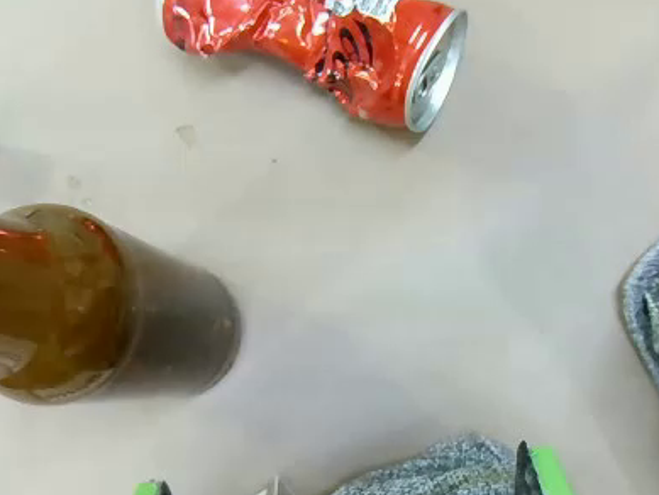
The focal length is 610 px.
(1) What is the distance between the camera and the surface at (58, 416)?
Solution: 0.253 m
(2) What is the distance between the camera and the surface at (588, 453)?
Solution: 0.220 m
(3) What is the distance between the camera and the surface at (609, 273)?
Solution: 0.233 m
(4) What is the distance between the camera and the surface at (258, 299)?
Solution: 0.251 m
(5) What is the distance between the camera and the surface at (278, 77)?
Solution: 0.270 m
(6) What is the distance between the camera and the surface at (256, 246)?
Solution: 0.255 m
